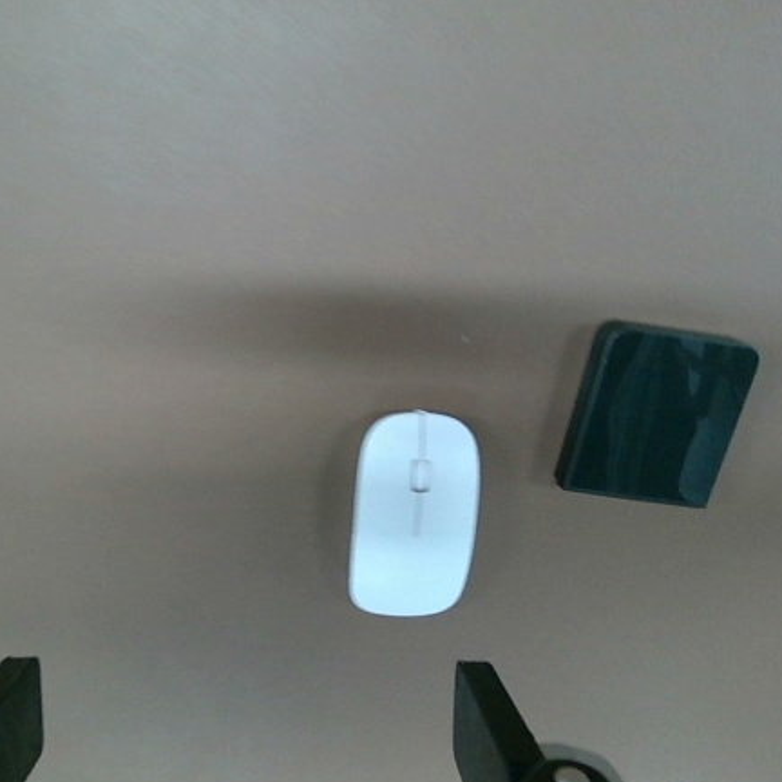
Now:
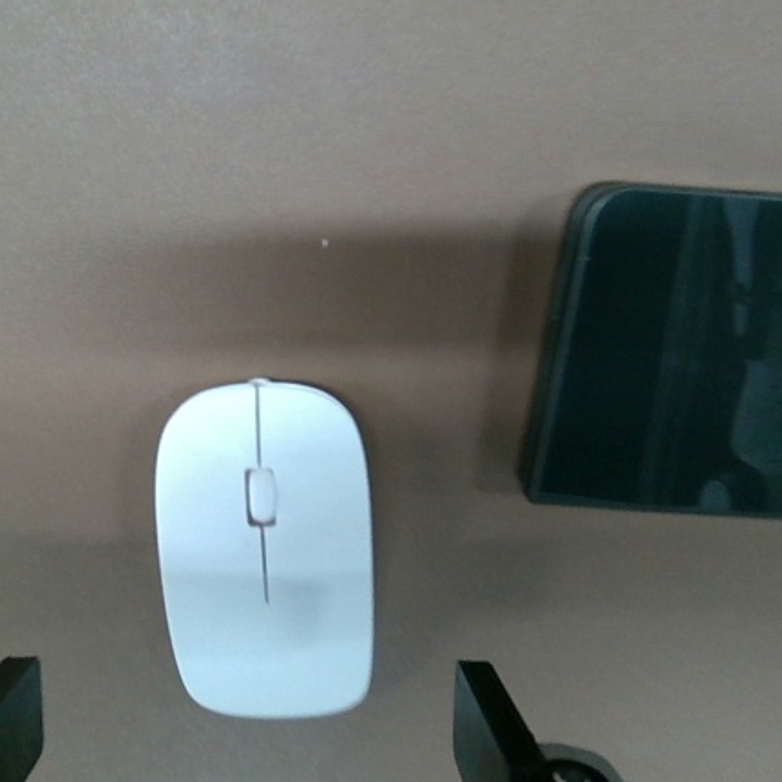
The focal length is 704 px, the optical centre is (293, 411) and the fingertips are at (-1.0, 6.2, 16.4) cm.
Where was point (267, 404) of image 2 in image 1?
[427, 425]
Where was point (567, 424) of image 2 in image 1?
[588, 446]
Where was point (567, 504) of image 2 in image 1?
[584, 492]
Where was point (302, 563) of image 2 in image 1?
[437, 515]
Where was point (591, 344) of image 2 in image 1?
[604, 404]
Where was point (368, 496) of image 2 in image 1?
[479, 482]
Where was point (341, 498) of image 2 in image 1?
[463, 481]
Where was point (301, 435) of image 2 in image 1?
[446, 444]
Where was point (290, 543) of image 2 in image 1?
[432, 504]
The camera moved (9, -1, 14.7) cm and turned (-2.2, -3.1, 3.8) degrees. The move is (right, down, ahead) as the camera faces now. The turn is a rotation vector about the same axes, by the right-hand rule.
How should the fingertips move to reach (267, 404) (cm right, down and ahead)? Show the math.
Match in image 1: (427, 425)
Lens distortion: small
Corrected for the turn = (427, 425) rotated by (2.2, 3.1, -3.8) degrees = (467, 388)
Shift in x = 467 - 267 = 200 px
Pixels from centre = 467 - 293 = 174 px
Depth = (focal length × move right - pixels from centre × move ahead) / shift = (704 × 9 - 174 × 14.7) / 200 = (6336 - 2557.8) / 200 = 3778.2 / 200 = 18.9 cm
Right of the camera = (x - centre x) × depth / focal length = (267 - 293) × 18.9 / 704 = -0.7 cm
Down from the camera = (y - centre y) × depth / focal length = (404 - 411) × 18.9 / 704 = -0.2 cm
From the fingertips = (right, down, depth) - fingertips = (-0.7, -0.2, 18.9) - (-1.0, 6.2, 16.4) = (0.3, -6.4, 2.5) cm
Between the fingers? no
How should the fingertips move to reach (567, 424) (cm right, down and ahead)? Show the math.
Match in image 1: (588, 446)
Lens distortion: too large to triangulate
Depth by eye ≈ 17.9 cm
Right of the camera = (x - centre x) × depth / focal length = (567 - 293) × 17.9 / 704 = 7.0 cm
Down from the camera = (y - centre y) × depth / focal length = (424 - 411) × 17.9 / 704 = 0.3 cm
From the fingertips = (right, down, depth) - fingertips = (7.0, 0.3, 17.9) - (-1.0, 6.2, 16.4) = (8.0, -5.9, 1.5) cm
Between the fingers? no
